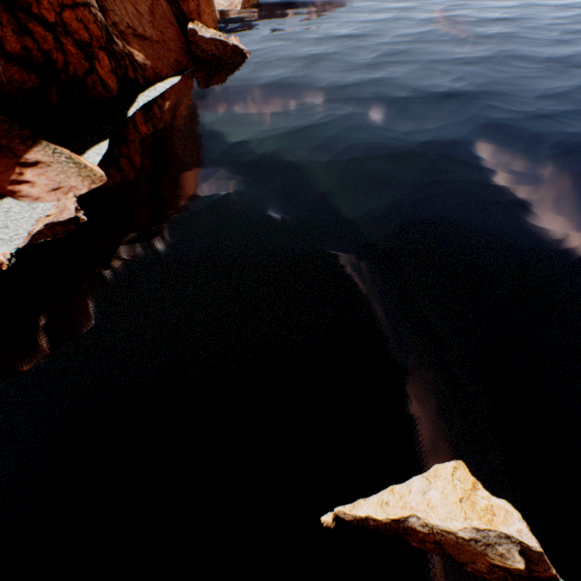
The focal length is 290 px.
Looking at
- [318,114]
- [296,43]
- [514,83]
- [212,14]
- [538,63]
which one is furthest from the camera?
[212,14]

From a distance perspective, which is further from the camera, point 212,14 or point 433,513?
point 212,14

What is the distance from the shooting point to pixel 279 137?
1686 centimetres

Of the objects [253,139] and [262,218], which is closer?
[262,218]

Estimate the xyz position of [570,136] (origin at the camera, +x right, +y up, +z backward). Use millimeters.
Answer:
(15063, 8276, -15625)

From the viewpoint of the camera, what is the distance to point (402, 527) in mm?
5520

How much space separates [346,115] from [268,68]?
12606 mm

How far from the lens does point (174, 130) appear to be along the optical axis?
1797 cm

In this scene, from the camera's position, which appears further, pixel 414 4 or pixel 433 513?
pixel 414 4

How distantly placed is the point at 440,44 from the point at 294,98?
20.0m

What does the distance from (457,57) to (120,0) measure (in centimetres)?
2789

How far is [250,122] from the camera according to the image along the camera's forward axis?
18.5 metres

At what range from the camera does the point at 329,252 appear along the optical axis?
10633mm

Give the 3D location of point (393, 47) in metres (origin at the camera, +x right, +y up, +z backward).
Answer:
(10.18, 23.98, -28.69)

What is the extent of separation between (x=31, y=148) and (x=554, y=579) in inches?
871

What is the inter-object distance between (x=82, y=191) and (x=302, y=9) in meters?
51.1

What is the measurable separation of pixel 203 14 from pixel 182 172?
31337 millimetres

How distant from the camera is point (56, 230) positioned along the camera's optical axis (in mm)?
11914

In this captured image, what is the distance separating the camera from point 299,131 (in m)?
17.3

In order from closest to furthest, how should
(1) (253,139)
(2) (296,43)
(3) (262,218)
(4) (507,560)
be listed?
1. (4) (507,560)
2. (3) (262,218)
3. (1) (253,139)
4. (2) (296,43)

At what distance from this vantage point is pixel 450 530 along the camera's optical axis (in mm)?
5117

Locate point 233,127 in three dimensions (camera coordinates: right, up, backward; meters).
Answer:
(-3.52, 10.11, -18.02)

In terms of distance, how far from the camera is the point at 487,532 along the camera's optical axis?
16.4 feet
